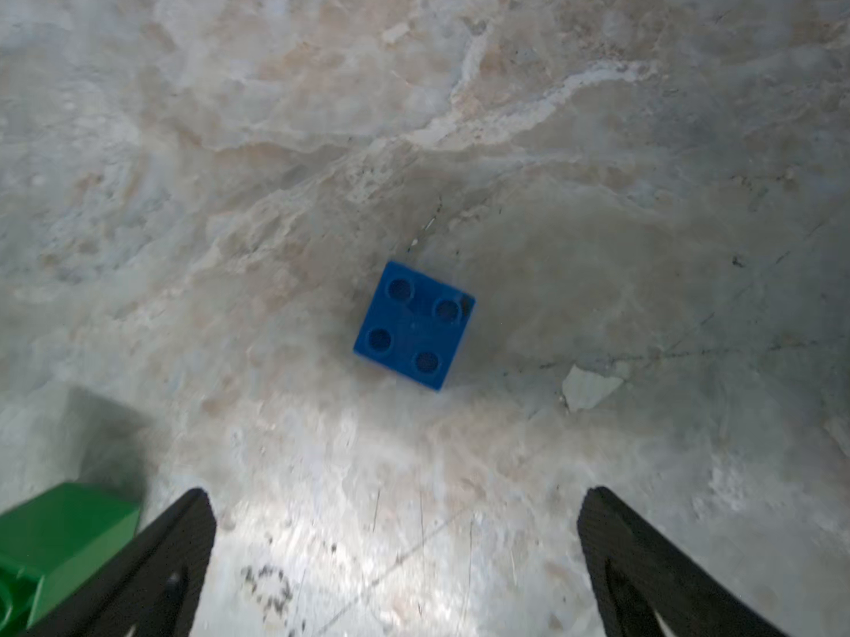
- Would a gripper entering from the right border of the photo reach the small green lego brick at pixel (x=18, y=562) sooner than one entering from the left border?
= no
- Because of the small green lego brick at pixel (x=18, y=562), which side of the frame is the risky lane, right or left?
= left
